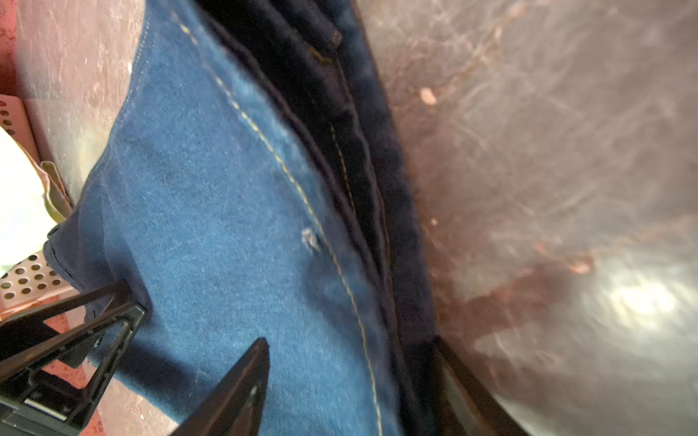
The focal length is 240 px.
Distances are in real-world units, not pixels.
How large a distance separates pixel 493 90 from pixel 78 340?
0.277 metres

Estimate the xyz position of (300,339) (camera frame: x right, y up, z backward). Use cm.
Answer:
(-2.2, -6.1, -12.4)

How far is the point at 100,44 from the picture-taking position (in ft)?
0.684

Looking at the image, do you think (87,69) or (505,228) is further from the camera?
(87,69)

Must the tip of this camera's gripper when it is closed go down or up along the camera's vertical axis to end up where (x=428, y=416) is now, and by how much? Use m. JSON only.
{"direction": "down", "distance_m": 0.021}

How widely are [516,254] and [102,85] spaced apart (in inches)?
12.98

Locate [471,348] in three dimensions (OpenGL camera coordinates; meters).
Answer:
(0.045, -0.046, -0.087)

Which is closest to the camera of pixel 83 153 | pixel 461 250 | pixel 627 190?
pixel 627 190

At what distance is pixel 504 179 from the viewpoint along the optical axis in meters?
0.074

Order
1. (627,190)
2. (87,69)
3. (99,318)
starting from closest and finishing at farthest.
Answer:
(627,190), (99,318), (87,69)

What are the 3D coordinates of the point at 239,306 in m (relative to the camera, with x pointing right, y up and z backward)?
(-0.057, -0.048, -0.132)

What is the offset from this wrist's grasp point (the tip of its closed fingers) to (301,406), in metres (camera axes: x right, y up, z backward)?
(-0.022, -0.046, -0.036)

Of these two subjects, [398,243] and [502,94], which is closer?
[502,94]

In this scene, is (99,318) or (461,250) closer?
(461,250)

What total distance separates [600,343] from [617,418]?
21 millimetres

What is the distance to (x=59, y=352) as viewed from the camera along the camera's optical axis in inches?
6.53

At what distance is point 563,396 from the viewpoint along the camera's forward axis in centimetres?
7.5

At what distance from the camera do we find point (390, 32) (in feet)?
0.276

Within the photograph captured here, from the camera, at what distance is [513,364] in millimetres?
81

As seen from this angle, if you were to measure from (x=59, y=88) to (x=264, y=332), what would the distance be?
384mm

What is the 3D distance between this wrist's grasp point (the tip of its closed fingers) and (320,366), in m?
0.035

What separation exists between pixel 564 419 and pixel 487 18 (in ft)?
0.379

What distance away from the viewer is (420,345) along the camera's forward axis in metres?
0.093

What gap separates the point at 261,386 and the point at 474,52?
124 mm

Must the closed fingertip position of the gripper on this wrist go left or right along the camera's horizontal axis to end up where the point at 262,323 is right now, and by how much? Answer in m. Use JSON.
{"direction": "left", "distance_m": 0.043}

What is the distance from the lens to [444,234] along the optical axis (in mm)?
86

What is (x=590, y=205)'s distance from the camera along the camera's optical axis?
65 mm
